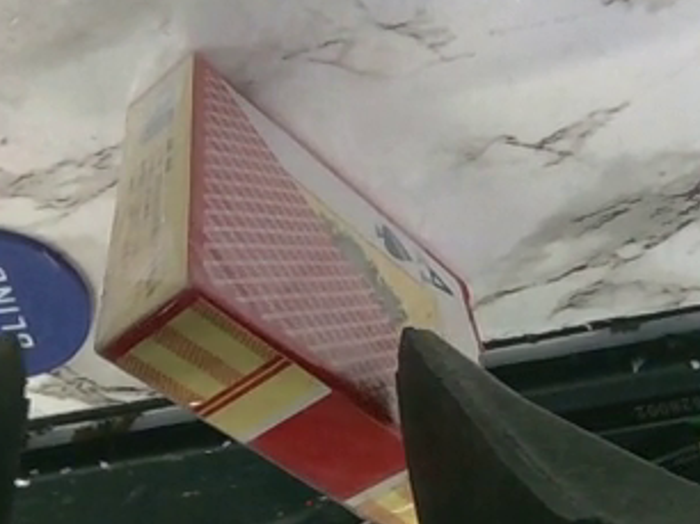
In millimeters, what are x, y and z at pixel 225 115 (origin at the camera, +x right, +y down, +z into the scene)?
(-23, -27, 164)

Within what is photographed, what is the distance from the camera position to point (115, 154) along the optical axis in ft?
0.608

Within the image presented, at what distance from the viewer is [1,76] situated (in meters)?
0.169

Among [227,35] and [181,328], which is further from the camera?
[227,35]

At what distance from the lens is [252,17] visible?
0.169 m

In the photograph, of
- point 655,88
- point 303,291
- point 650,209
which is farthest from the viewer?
point 650,209

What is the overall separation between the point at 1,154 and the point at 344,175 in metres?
0.074

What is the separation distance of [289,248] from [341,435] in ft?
0.107

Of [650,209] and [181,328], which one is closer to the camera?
[181,328]

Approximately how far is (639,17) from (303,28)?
0.066 meters

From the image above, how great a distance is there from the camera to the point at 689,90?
0.194m

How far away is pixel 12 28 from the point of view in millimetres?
163

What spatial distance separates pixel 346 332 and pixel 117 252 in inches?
1.62

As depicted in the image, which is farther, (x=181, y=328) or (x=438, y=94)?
(x=438, y=94)

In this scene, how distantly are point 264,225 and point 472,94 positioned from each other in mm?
60

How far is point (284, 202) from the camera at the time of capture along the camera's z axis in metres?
0.163

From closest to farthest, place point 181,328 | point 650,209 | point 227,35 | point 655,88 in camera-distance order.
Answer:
1. point 181,328
2. point 227,35
3. point 655,88
4. point 650,209

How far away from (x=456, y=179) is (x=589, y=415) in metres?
0.094

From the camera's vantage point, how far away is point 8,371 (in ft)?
0.434

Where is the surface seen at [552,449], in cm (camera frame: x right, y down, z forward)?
(2.1, 1.9, 9.6)

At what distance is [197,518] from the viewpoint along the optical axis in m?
0.281

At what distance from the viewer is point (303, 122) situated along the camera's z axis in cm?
18.7

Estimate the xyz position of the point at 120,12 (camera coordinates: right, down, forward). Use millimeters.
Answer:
(-43, -47, 164)
